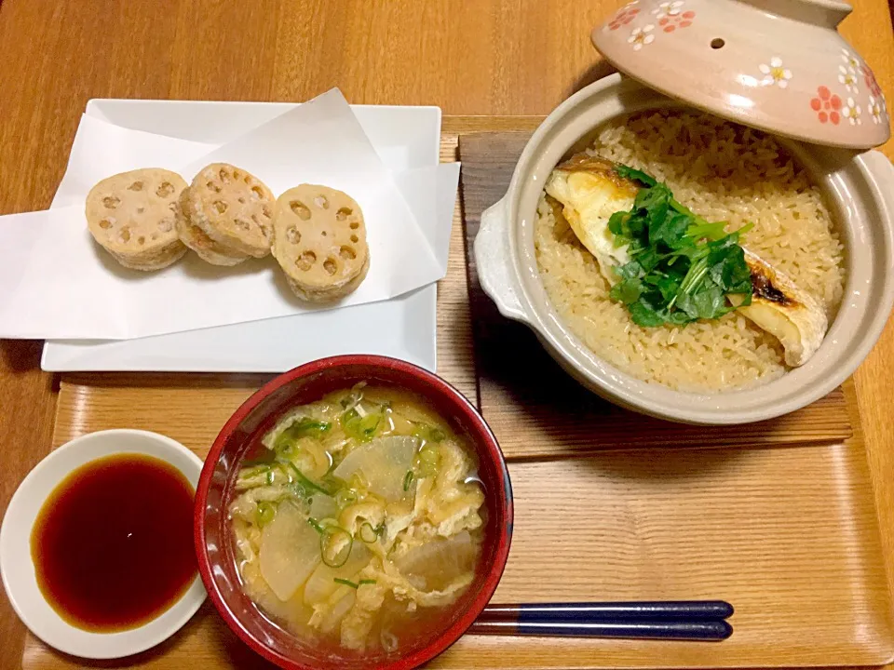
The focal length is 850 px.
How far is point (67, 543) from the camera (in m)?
0.333
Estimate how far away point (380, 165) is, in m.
0.365
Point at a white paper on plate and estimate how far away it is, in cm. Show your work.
Pixel: (302, 328)
Edge pixels: (45, 367), (447, 249)
Span in the image = √((447 - 45)² + (367 - 249)²) = 419 px
Real span ≈ 17.3 cm
Depth = focal length · real span / span in the image = 850 · 17.3 / 419 = 35.1 cm
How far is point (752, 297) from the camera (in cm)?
32.3
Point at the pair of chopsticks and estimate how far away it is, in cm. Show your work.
Pixel: (610, 619)
Edge pixels: (472, 624), (731, 613)
Span in the image = √((731 - 472)² + (624 - 613)²) = 259 px
Real span ≈ 9.9 cm
Depth = focal length · real span / span in the image = 850 · 9.9 / 259 = 32.5 cm
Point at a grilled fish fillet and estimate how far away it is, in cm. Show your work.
Pixel: (618, 193)
Edge pixels: (548, 179), (822, 338)
Span in the image = √((822 - 548)² + (338 - 179)²) = 317 px
Real span ≈ 12.2 cm
Depth = focal length · real span / span in the image = 850 · 12.2 / 317 = 32.7 cm
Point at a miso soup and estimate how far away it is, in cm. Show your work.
Pixel: (359, 520)
Edge pixels: (320, 643), (400, 390)
Span in the image = √((400 - 320)² + (643 - 390)²) = 265 px
Real span ≈ 9.4 cm
Depth = focal length · real span / span in the image = 850 · 9.4 / 265 = 30.2 cm
